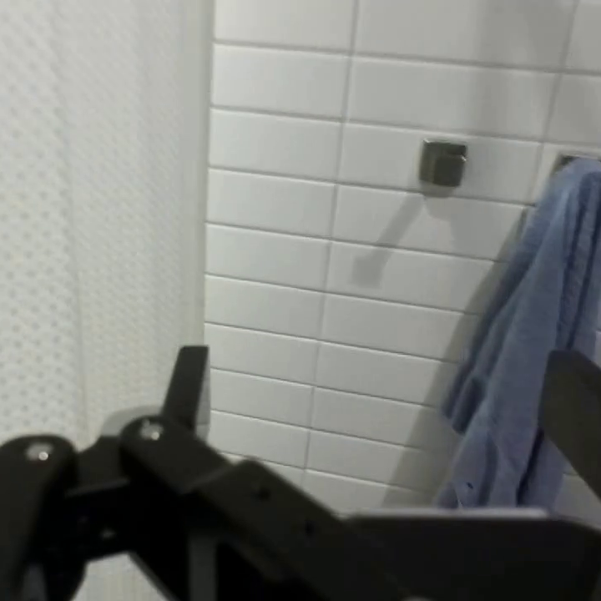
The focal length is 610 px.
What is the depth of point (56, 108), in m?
0.28
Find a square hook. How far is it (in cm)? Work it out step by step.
Pixel: (442, 162)
Edge pixels: (440, 187), (444, 141)
Span in the image = √((444 - 440)² + (187 - 141)²) = 46 px
Real span ≈ 6.1 cm
Distance = focal length × real span / span in the image = 610 × 6.1 / 46 = 80.9 cm
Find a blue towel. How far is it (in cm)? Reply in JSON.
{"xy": [532, 334], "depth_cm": 78.6}
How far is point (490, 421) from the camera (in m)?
0.84
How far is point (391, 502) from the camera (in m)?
1.08
